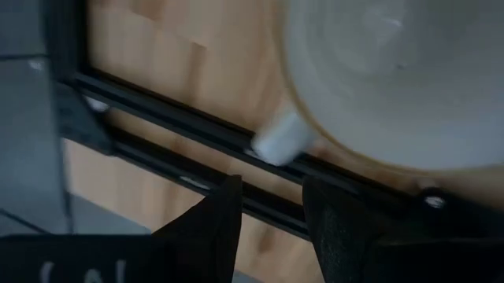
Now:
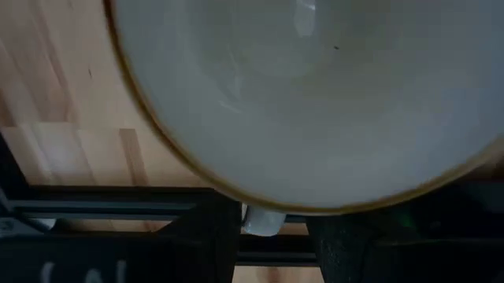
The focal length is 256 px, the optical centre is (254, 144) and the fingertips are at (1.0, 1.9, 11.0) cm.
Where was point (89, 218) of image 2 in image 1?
[132, 113]
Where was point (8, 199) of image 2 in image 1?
[75, 69]
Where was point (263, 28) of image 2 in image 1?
out of view
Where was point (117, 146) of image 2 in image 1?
[184, 59]
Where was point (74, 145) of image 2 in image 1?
[148, 42]
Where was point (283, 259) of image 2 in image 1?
[281, 221]
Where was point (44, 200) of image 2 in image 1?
[104, 82]
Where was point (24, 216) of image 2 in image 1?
[80, 91]
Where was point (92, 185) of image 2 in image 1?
[146, 87]
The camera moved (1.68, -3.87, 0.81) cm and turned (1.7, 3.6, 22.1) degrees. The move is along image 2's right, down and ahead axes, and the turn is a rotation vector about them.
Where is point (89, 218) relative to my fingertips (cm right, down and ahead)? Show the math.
In image 1: (132, 113)
Lens distortion: small
Without the rotation = (132, 113) rotated by (-1.7, -3.6, -22.1) degrees = (111, 172)
Disparity in y = 172 − 218 = -46 px
Pixels from centre = 172 − 144 = 28 px
Depth = (focal length × move down − pixels from centre × move ahead) ÷ disparity = (256 × (-3.87) − 28 × 0.81) ÷ (-46) = (-990.72 − 22.68) ÷ (-46) = -1013.4 ÷ (-46) = 22.0 cm
Right of the camera = (x − centre x) × depth ÷ focal length = (89 − 254) × 22.0 ÷ 256 = -14.2 cm
Down from the camera = (y − centre y) × depth ÷ focal length = (218 − 144) × 22.0 ÷ 256 = 6.4 cm
Offset = (right, down, depth) − fingertips = (-14.2, 6.4, 22.0) − (1.0, 1.9, 11.0) = (-15.2, 4.5, 11.0) cm
Would closing now pinch that exact spot? no
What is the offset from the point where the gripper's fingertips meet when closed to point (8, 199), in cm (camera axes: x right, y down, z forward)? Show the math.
In image 1: (75, 69)
Lens distortion: small
Without the rotation = (75, 69) rotated by (-1.7, -3.6, -22.1) degrees = (36, 153)
Disparity in y = 153 − 199 = -46 px
Pixels from centre = 153 − 144 = 9 px
Depth = (focal length × move down − pixels from centre × move ahead) ÷ disparity = (256 × (-3.87) − 9 × 0.81) ÷ (-46) = (-990.72 − 7.29) ÷ (-46) = -998.01 ÷ (-46) = 21.7 cm
Right of the camera ≈ -21.1 cm
Down from the camera ≈ 4.7 cm
Offset = (right, down, depth) − fingertips = (-21.1, 4.7, 21.7) − (1.0, 1.9, 11.0) = (-22.1, 2.8, 10.7) cm
Would closing now pinch that exact spot? no
